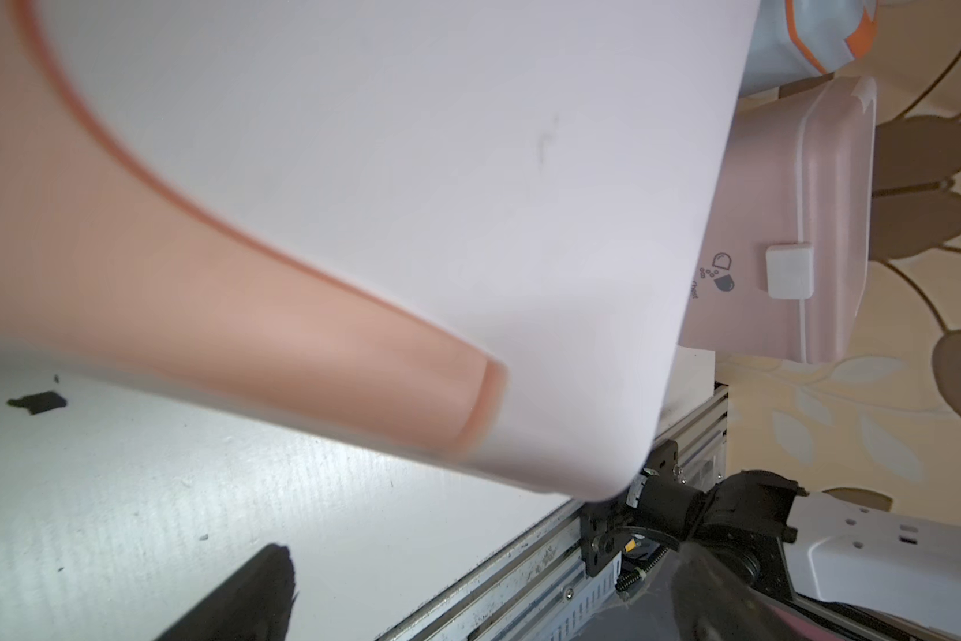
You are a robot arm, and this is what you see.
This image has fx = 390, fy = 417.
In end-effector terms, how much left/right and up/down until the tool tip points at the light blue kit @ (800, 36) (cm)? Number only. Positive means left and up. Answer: (-20.8, 14.3)
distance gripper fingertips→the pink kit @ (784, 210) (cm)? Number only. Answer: 36.2
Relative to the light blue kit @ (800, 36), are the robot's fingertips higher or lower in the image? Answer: lower
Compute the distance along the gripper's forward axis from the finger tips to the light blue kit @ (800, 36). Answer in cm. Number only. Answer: 24.8
